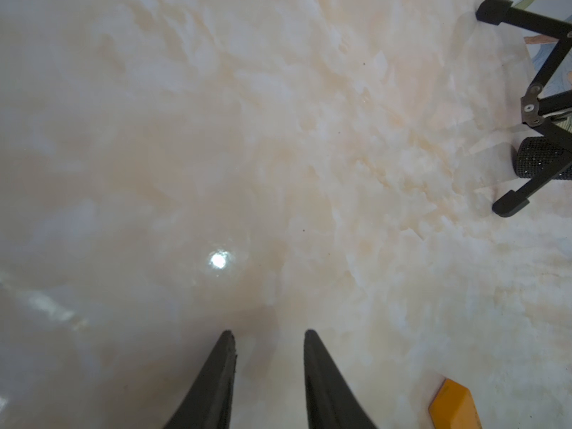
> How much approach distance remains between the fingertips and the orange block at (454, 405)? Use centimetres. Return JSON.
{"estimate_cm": 2.2}
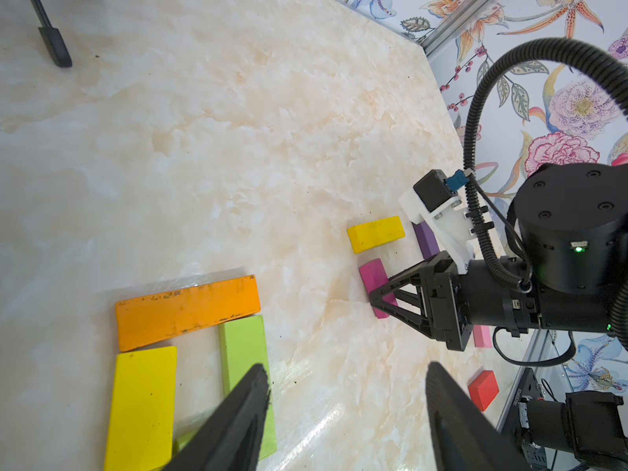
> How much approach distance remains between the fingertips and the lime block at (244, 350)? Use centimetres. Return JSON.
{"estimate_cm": 7.4}
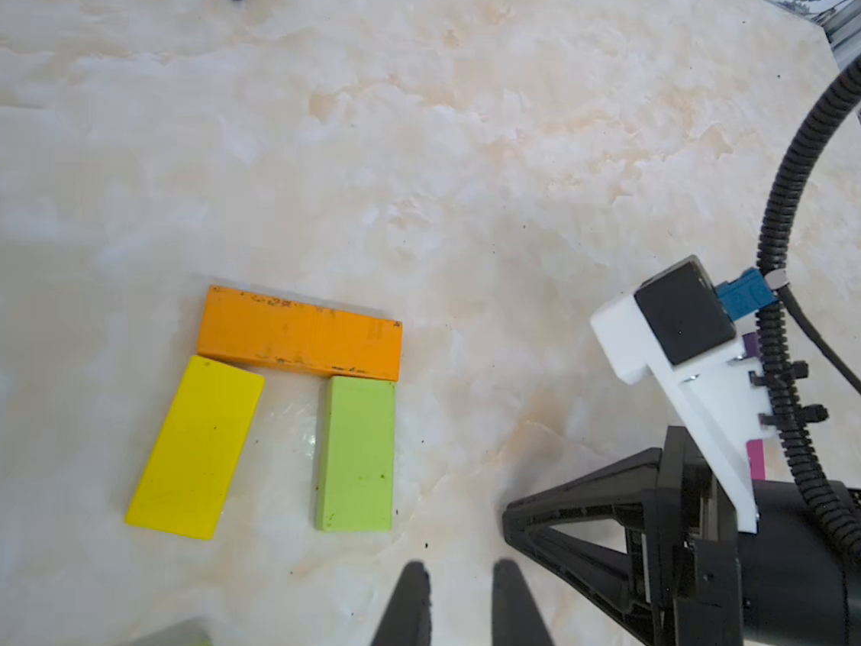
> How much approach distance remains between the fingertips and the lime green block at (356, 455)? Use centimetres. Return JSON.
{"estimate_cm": 10.7}
